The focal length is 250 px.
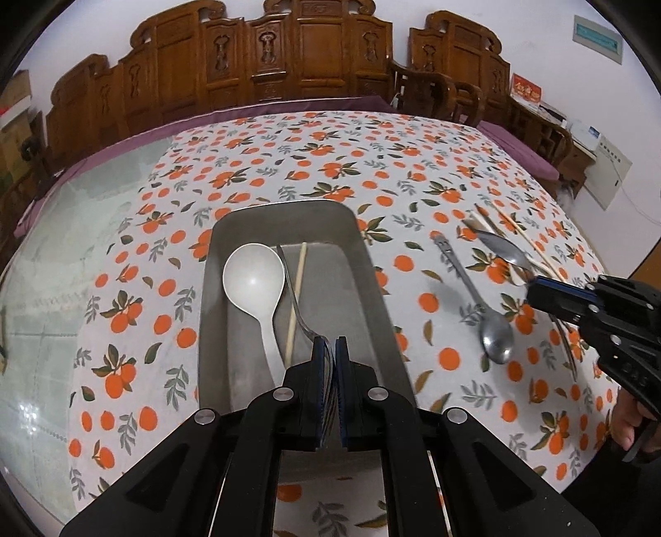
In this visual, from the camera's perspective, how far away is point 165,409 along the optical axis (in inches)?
6.10

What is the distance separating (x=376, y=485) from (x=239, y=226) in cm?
23.8

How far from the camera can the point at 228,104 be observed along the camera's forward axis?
35.79 inches

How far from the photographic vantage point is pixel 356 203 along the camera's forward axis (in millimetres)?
302

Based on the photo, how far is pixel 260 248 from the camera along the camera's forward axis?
214 millimetres

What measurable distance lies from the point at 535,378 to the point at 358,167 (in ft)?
1.191

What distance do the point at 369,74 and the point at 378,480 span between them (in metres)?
1.381

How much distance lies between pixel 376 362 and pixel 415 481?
14.7 centimetres

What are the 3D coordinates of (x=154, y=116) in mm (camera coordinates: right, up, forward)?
(-877, 824, 835)

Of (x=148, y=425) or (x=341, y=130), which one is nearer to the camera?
(x=148, y=425)

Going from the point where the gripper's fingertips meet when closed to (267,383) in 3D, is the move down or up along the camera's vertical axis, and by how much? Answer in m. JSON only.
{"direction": "down", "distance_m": 0.042}

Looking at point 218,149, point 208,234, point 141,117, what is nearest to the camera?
point 208,234

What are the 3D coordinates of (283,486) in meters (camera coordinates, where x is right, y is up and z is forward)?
(-0.032, -0.143, 0.132)

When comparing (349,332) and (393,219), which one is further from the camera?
(393,219)

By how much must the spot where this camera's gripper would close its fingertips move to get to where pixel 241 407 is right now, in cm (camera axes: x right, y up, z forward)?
(-6.5, -5.8, 3.2)

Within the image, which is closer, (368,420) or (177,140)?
(368,420)

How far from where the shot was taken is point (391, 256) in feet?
0.839

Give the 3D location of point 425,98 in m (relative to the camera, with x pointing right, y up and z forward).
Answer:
(0.347, 0.662, 0.698)

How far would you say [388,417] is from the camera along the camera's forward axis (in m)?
0.068

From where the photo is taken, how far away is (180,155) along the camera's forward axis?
39.6 centimetres

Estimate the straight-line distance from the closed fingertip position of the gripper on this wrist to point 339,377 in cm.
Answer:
3.8

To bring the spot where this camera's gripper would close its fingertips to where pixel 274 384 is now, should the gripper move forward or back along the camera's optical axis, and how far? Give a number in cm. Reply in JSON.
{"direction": "forward", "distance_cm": 4.4}

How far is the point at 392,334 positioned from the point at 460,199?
0.280 meters

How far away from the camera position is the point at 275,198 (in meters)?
0.305

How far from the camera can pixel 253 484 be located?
0.044 m

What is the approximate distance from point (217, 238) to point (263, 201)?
11.8 cm

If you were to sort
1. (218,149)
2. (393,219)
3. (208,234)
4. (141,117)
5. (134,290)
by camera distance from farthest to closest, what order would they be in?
(141,117), (218,149), (393,219), (208,234), (134,290)
